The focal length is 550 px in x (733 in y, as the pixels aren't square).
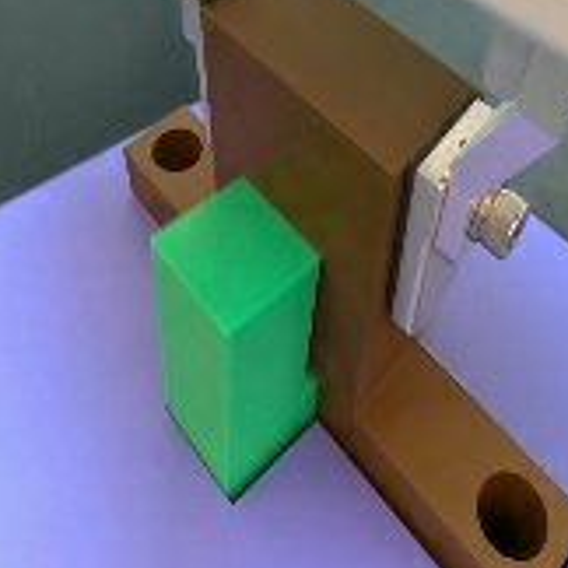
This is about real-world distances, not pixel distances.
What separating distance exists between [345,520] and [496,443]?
4.6 centimetres

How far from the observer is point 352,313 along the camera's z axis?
13.3 centimetres

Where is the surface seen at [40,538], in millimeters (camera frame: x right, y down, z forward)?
(-65, 51, 143)

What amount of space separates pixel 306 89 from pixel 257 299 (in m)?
0.036

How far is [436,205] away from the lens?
105 millimetres

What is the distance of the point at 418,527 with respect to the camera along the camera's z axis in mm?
151

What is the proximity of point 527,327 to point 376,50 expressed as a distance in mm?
117

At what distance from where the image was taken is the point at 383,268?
12.1cm

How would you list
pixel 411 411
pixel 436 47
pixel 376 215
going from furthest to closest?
pixel 436 47
pixel 411 411
pixel 376 215

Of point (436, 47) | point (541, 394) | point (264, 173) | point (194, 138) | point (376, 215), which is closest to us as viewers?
point (376, 215)

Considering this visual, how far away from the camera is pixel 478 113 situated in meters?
0.114

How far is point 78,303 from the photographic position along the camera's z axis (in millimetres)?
189

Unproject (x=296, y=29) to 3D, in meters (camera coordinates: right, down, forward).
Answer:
(0.003, -0.044, 0.127)

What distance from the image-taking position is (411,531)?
0.154 meters

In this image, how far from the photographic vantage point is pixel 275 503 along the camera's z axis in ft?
0.511

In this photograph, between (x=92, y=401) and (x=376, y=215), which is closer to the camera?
(x=376, y=215)

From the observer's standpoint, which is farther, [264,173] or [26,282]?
[26,282]

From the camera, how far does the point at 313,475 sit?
162mm

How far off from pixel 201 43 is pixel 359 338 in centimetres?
6.7

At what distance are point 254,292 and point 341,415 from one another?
5.0 cm

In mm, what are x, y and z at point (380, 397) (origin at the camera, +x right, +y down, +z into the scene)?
(28, 25, 159)

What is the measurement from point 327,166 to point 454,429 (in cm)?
7.5

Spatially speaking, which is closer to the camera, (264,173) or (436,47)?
(264,173)
